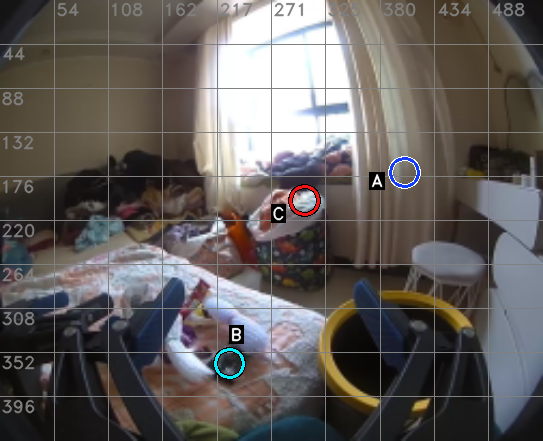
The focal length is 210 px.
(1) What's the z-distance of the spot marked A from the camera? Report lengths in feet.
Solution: 3 ft
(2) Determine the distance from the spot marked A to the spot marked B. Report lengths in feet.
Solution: 4 ft
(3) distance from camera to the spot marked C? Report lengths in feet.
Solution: 4 ft
